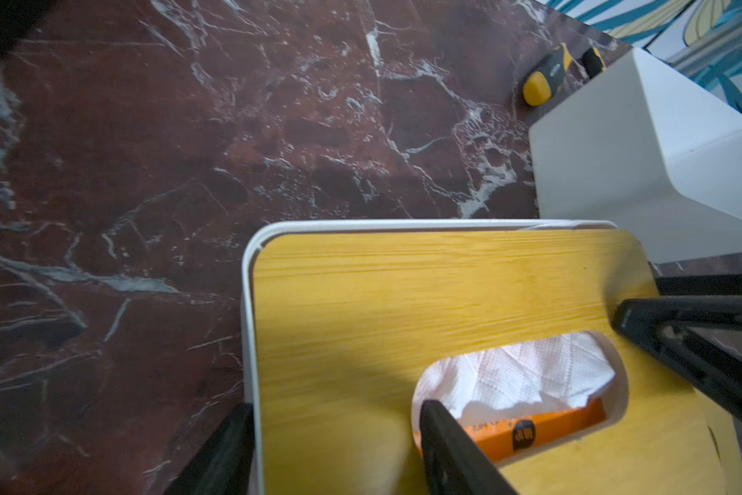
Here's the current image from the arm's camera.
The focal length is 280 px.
The distance from the fingertips to the orange pack @ 547,427 is 3.6 inches.
Along the tool axis, the yellow wooden lid @ 414,281 sits beyond the tool tip by 1.0 inches.
The gripper is lined up with the yellow wooden lid @ 414,281 once it moves 1.1 inches to the right and 1.3 inches up.
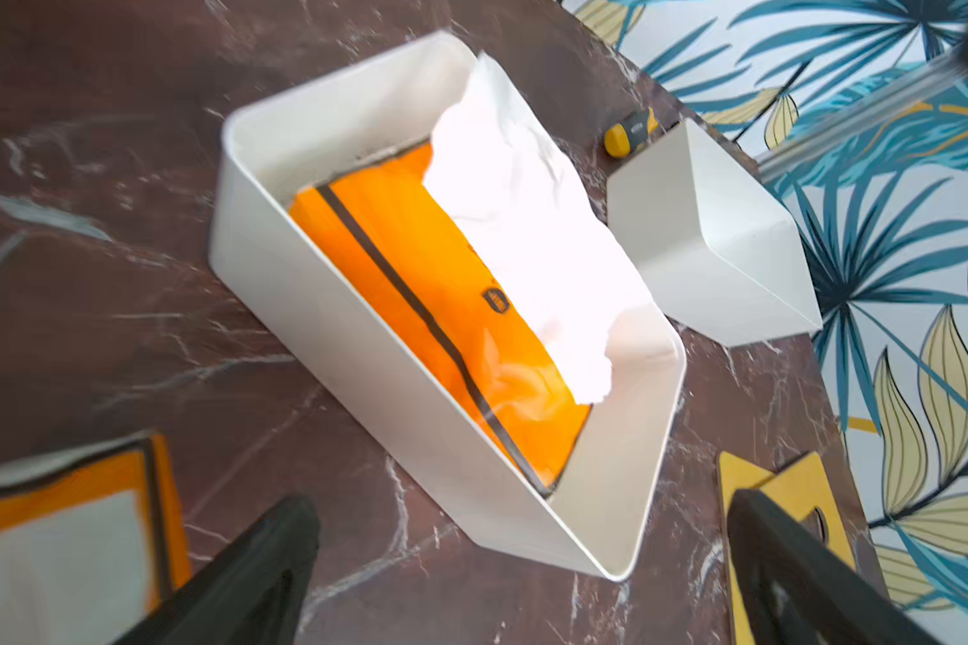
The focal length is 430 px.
The distance from the fingertips to the white tissue @ 526,215 is 4.9 inches.
